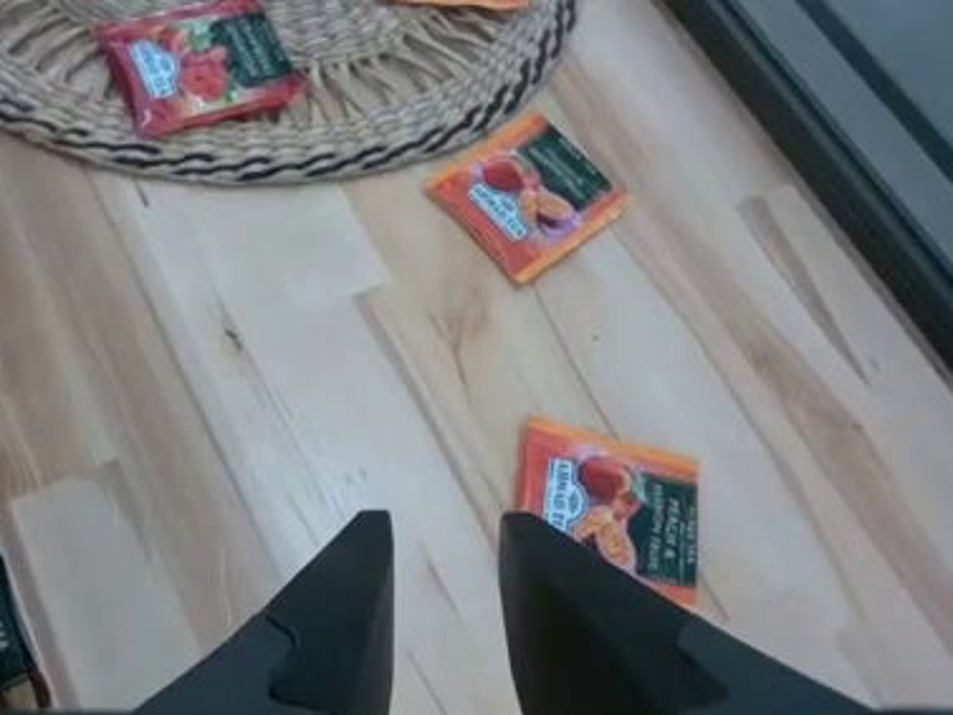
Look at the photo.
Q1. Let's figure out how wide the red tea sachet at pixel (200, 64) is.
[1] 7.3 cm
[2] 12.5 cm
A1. 1

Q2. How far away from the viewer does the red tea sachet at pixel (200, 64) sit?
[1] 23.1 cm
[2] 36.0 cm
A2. 2

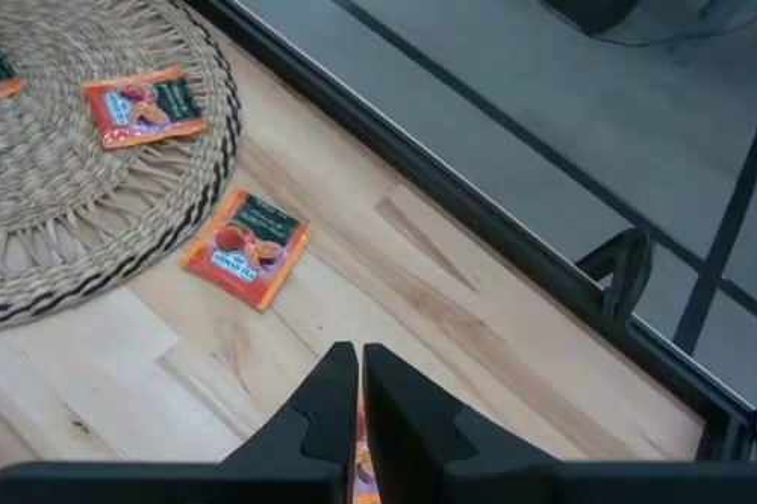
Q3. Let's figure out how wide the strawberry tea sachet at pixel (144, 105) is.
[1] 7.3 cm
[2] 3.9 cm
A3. 1

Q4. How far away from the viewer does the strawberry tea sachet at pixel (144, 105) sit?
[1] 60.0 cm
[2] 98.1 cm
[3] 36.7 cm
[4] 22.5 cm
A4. 3

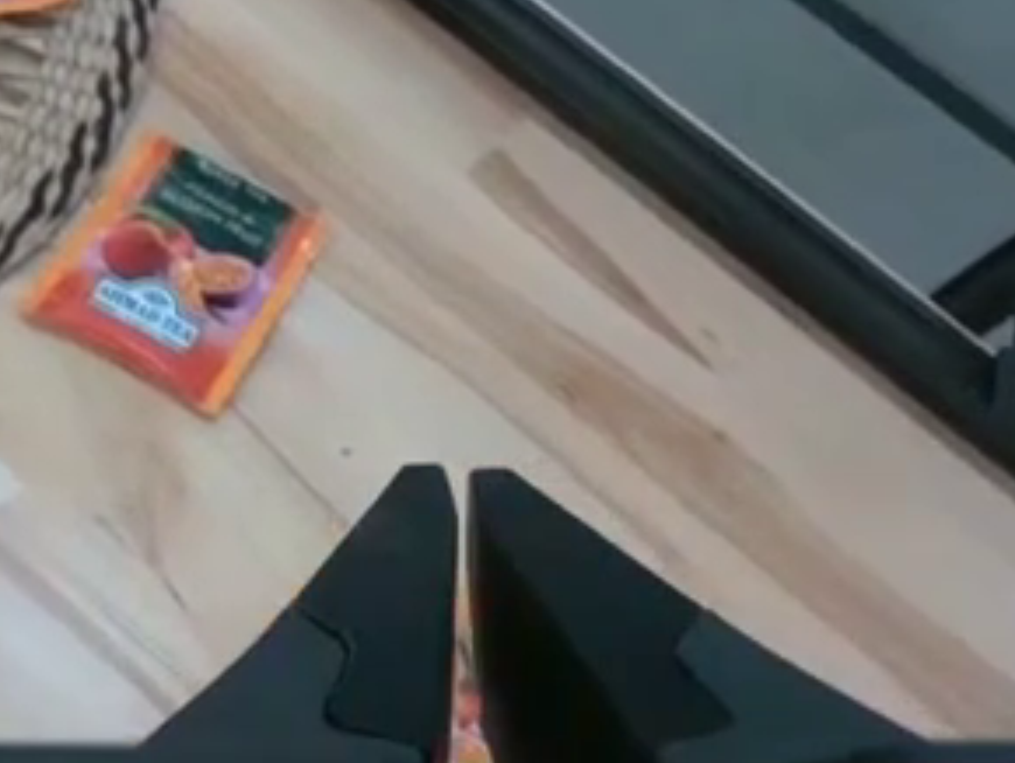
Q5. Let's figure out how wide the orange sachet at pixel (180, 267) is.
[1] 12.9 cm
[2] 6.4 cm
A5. 2

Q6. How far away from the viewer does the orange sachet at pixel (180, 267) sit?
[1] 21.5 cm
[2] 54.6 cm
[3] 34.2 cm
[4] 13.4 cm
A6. 3

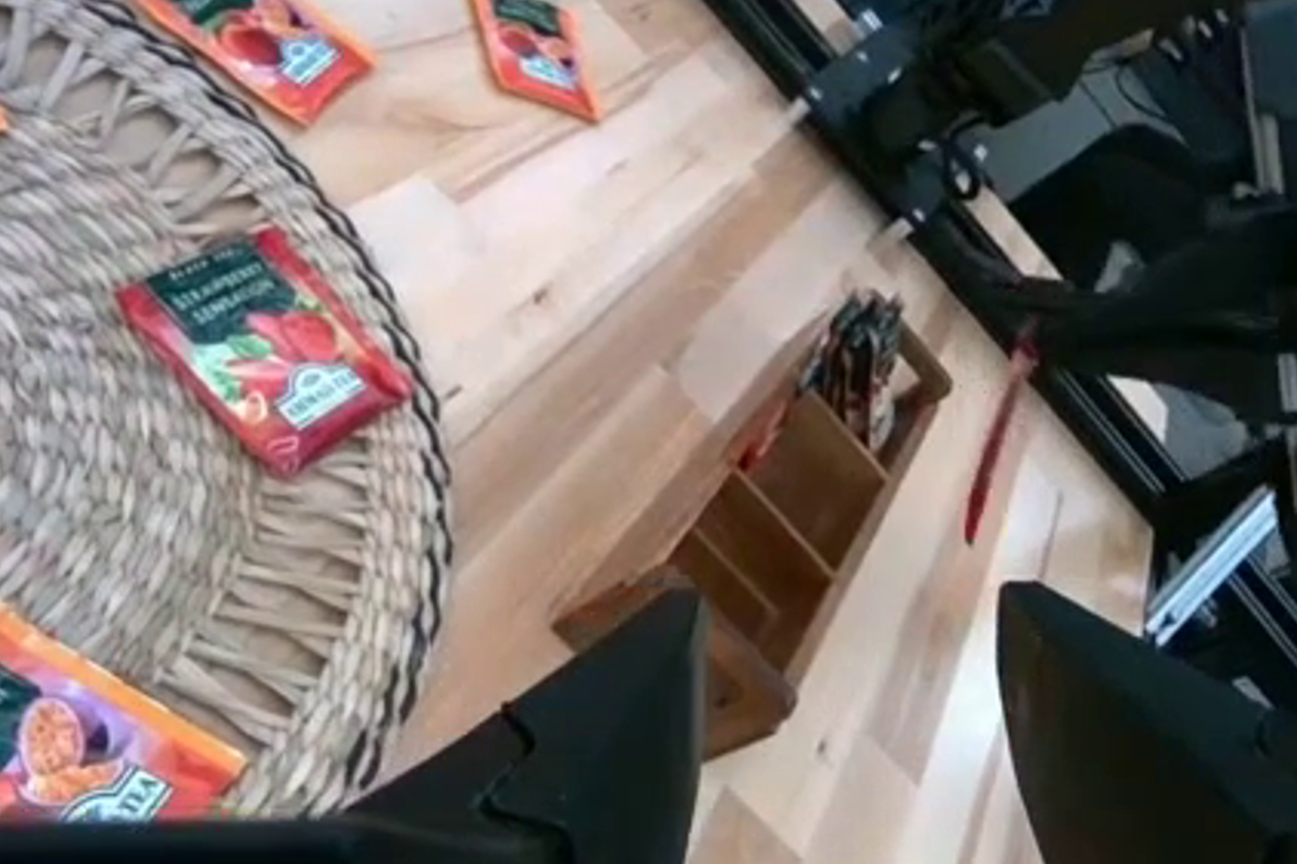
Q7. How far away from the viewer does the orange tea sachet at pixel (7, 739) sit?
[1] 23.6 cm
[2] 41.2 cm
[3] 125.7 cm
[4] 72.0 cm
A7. 1

